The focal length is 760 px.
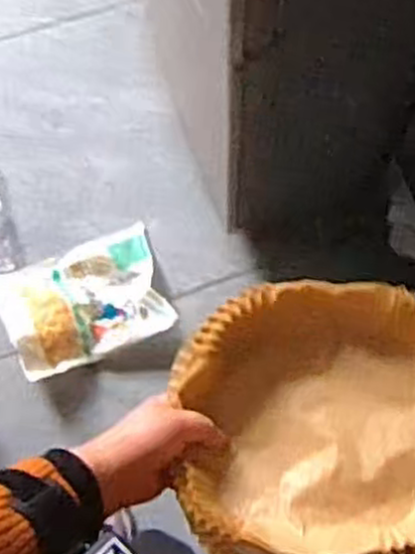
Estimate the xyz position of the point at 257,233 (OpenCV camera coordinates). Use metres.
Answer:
(0.094, -0.078, 1.407)

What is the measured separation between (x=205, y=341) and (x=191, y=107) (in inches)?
36.12

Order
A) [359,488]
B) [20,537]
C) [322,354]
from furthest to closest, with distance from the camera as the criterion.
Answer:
[322,354]
[359,488]
[20,537]

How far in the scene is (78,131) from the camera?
1551 mm

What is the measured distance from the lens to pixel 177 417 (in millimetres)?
565

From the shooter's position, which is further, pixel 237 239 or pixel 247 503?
pixel 237 239

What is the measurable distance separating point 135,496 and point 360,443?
0.182 metres

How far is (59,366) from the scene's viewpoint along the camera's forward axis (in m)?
1.364

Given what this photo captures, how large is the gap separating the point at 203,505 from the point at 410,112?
2.916ft

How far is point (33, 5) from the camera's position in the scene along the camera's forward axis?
1.634 metres

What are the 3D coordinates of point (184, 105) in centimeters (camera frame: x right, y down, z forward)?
(-3.9, -31.3, 144.6)

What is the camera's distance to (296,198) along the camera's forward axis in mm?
1364

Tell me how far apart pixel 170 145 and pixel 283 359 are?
950mm

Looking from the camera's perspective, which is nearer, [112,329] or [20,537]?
[20,537]

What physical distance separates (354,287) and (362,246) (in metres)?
0.769

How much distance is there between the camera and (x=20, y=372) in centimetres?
137.6

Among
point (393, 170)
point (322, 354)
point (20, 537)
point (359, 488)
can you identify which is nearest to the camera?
point (20, 537)

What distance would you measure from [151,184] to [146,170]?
0.034 m

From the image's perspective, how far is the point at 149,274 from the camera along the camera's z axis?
1445 mm

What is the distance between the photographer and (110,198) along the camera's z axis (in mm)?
1499

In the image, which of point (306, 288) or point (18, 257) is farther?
point (18, 257)

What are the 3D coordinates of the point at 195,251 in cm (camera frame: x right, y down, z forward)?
(-2.1, -4.6, 145.7)

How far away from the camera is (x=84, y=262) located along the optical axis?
145.7 centimetres
